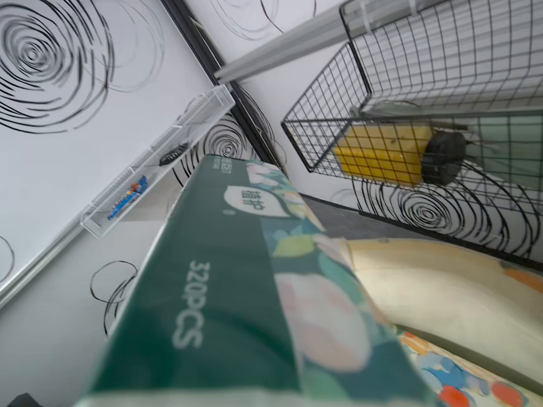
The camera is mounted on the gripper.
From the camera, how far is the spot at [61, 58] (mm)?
478 millimetres

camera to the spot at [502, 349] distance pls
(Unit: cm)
23.0 centimetres

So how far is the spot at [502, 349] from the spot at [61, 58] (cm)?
79.5 centimetres

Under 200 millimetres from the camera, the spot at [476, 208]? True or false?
false

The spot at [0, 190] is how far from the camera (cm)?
45.5 centimetres

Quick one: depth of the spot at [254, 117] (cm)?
75.3 centimetres

